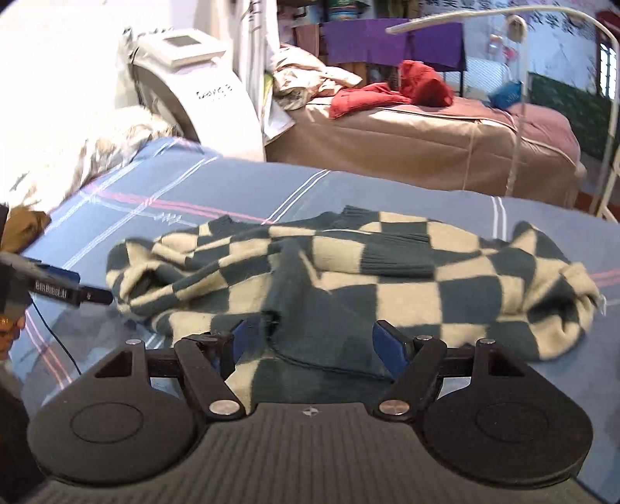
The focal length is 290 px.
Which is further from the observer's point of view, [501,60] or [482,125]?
[501,60]

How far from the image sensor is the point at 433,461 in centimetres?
3.8

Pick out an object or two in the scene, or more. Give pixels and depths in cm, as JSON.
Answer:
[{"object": "small screen", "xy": [182, 40], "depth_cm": 82.3}, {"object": "crumpled red garment", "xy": [368, 97], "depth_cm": 101.0}, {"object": "sheet", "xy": [202, 186], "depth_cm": 52.7}, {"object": "tan-covered bed", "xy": [426, 144], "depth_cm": 94.4}]

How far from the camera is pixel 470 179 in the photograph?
931 mm

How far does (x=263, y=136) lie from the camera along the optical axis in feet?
3.856

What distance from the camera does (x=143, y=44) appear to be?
2.453 feet

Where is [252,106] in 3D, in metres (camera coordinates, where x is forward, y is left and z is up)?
(1.107, 0.258, 0.618)

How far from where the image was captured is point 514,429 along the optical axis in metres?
0.040

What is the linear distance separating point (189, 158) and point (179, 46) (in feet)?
1.869

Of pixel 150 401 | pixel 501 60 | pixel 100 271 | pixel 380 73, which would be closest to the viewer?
pixel 150 401

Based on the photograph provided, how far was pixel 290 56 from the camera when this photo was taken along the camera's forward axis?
1129mm

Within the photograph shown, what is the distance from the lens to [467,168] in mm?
914

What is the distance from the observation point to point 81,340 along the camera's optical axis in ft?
0.839

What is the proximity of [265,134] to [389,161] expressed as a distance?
538 mm

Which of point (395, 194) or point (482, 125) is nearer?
point (395, 194)

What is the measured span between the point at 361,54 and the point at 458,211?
1.841 m

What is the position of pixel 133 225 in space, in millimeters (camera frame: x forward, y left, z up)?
(453, 326, 48)

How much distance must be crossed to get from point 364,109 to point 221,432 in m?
1.164
